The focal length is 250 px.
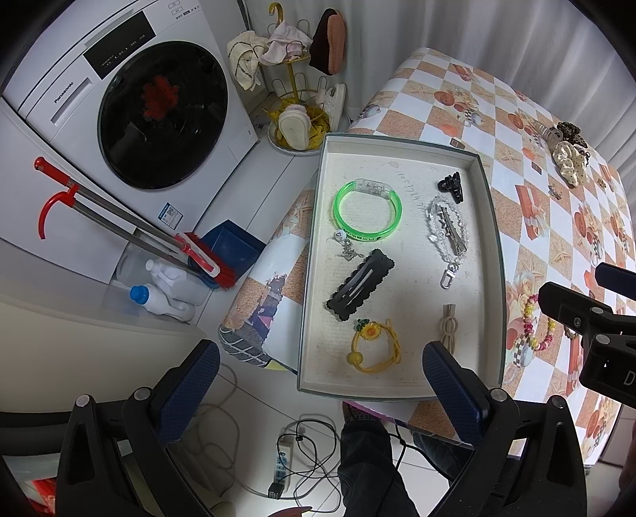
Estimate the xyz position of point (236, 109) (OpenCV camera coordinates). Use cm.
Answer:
(-33.0, -63.4, 76.4)

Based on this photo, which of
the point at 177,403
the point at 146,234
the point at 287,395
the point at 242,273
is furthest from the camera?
the point at 242,273

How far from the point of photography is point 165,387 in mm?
65

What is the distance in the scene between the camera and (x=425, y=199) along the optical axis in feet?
0.892

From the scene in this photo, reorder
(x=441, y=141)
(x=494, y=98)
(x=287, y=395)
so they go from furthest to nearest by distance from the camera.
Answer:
(x=287, y=395) > (x=494, y=98) > (x=441, y=141)

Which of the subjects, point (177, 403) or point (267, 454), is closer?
point (177, 403)

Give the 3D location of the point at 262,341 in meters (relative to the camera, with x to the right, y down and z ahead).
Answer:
(-0.063, 0.075, 0.254)

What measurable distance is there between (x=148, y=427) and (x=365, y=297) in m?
0.222

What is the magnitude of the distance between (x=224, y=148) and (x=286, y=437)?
109.7 centimetres

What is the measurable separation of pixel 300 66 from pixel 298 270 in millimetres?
1069

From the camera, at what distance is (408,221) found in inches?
10.47

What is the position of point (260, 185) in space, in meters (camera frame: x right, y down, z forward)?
(-0.256, -0.366, 0.971)

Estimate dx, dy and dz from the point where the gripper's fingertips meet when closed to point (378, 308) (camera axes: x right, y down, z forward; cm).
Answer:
(5.9, 0.3, 11.4)

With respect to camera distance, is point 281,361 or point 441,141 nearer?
point 281,361

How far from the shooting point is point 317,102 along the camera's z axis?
0.838 metres

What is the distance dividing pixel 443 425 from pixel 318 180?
0.305 m

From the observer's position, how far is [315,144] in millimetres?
945

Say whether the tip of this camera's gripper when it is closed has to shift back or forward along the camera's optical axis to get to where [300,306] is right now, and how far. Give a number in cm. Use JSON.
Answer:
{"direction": "forward", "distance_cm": 12.8}

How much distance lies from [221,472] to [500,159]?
125.0cm

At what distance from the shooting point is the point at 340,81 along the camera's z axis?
2.655 feet

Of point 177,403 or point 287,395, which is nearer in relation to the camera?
point 177,403

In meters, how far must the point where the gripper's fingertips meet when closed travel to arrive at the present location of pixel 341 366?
0.122

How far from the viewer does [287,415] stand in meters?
0.725

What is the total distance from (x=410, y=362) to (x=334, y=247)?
14.7 centimetres

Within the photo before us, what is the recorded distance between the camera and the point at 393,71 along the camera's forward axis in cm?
65.7

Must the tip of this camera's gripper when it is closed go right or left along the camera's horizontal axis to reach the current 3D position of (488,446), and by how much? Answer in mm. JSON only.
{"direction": "right", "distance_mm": 45}

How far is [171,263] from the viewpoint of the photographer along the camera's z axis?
0.634 metres
